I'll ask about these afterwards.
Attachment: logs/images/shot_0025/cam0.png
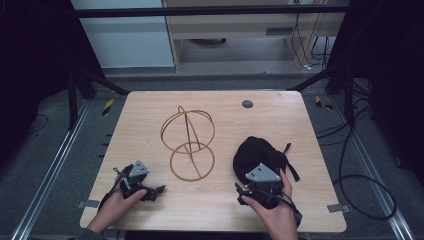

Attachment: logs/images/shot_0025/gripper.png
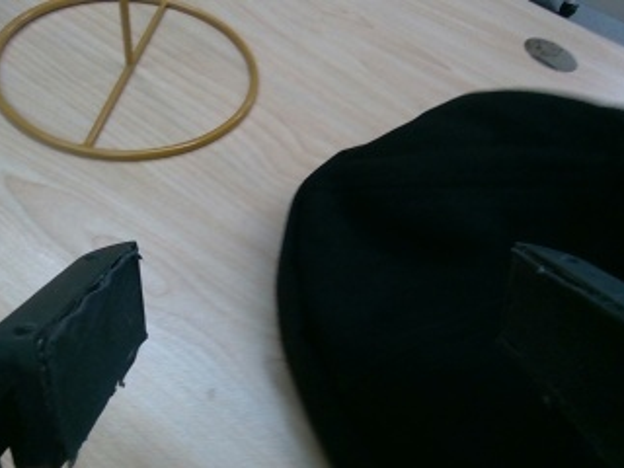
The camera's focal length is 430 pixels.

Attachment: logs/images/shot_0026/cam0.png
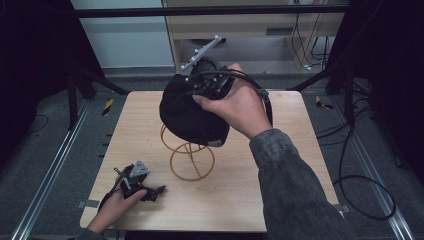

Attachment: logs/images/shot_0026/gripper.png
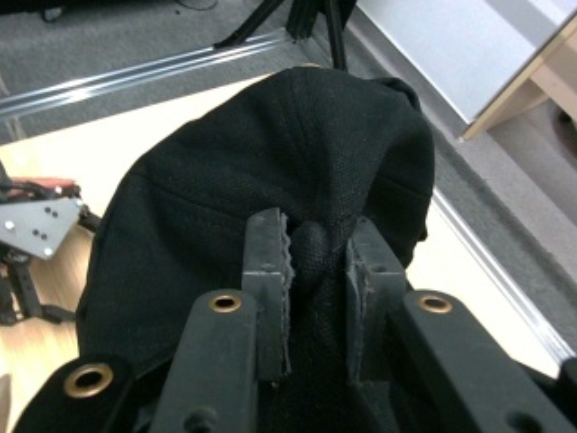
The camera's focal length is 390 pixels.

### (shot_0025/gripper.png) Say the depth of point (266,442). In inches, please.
Around 6.4 inches.

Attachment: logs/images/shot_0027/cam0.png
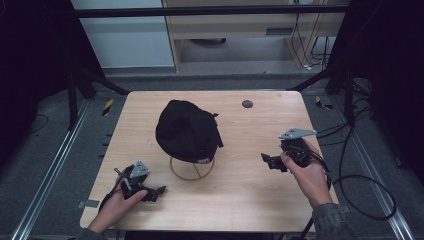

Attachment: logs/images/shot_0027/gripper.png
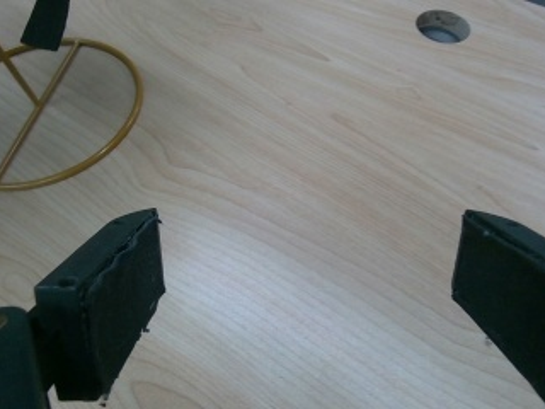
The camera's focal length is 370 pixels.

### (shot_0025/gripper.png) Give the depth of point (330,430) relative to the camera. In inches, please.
Somewhere near 6.4 inches.

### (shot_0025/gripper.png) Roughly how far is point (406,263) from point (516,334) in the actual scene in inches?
I get 3.4 inches.

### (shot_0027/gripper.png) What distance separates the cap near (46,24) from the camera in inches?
Roughly 6.5 inches.

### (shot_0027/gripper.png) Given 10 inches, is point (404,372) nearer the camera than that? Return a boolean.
true

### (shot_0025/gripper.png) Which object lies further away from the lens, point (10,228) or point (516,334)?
Farther: point (10,228)

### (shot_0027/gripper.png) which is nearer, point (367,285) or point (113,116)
The closer one is point (367,285).

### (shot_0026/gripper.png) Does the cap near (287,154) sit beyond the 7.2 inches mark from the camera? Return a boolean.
false

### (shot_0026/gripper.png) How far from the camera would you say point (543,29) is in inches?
Maybe 46.5 inches.

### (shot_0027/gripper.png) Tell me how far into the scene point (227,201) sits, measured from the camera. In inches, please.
It's about 9.8 inches away.

